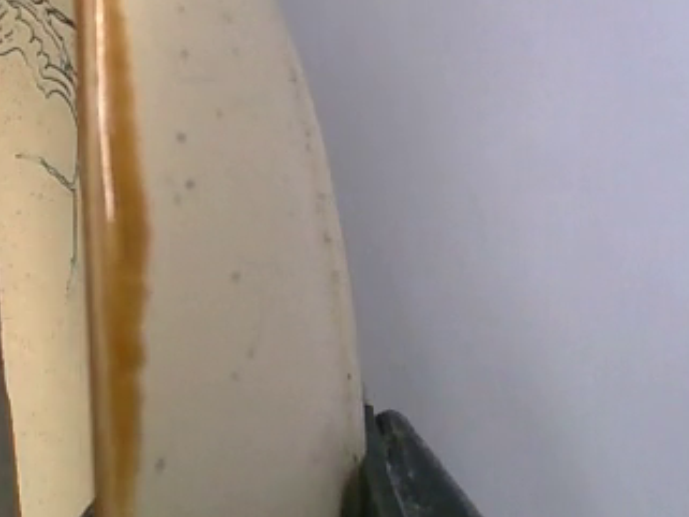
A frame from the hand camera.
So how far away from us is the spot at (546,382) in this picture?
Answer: 0.419 m
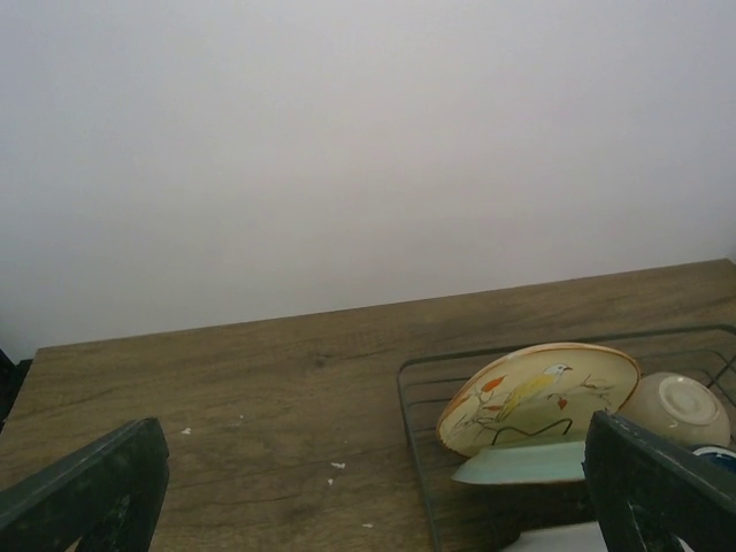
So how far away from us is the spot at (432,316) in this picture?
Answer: 0.669 m
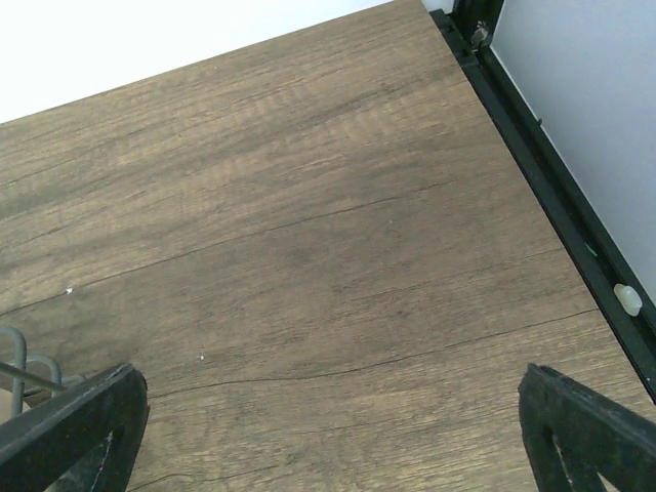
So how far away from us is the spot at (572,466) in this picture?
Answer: 0.078 m
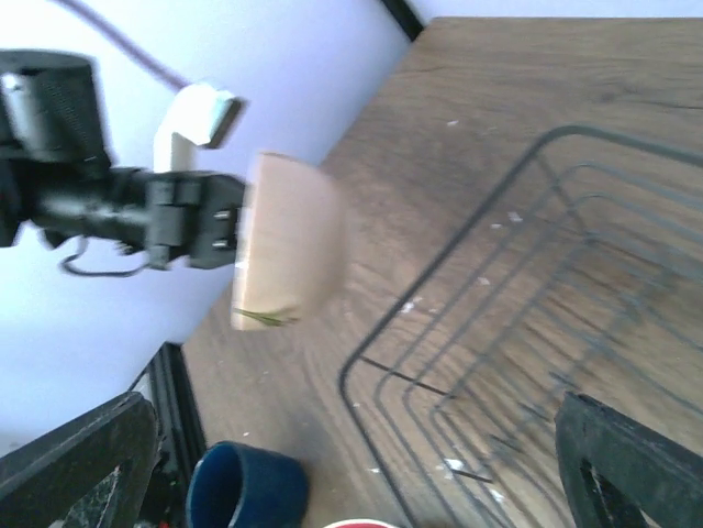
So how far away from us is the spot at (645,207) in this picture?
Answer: 0.341 m
